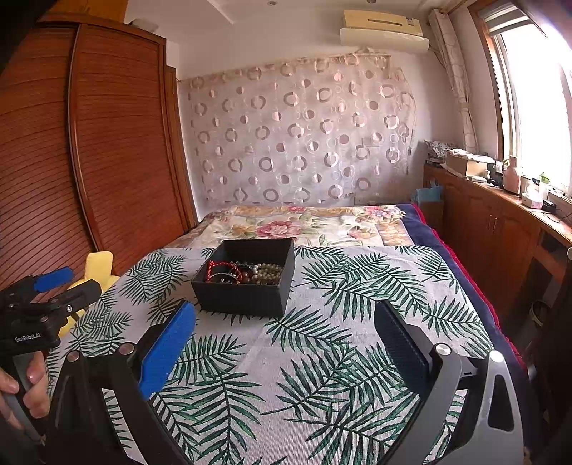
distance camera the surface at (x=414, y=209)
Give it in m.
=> 1.282 m.
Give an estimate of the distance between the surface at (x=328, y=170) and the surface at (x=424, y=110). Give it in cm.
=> Estimated: 121.5 cm.
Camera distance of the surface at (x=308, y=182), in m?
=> Roughly 2.111 m.
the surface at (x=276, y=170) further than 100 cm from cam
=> yes
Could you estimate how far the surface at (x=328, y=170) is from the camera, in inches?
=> Maybe 79.6 in.
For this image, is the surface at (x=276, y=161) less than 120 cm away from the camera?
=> no
